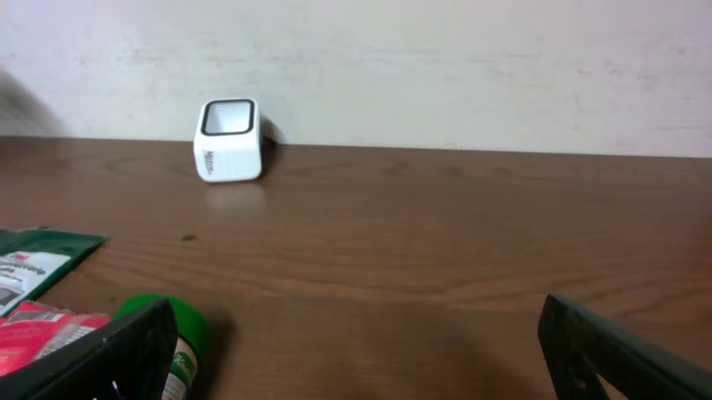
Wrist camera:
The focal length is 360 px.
Compute the distance from the fingertips to the pale green packet at [42, 251]. Give it in centimeters. A rough figure will do. Leave out the unit. Answer: 42
Estimate the left/right move needed to align the gripper with the green-lidded jar at [194, 337]. Give it in centimeters. A rough figure will do. Leave out the unit. Positive means right. Answer: -10
How far does the hand have to reach forward to get level with the green-lidded jar at [194, 337]? Give it in centimeters. A rough figure will do. Leave out the unit. Answer: 10
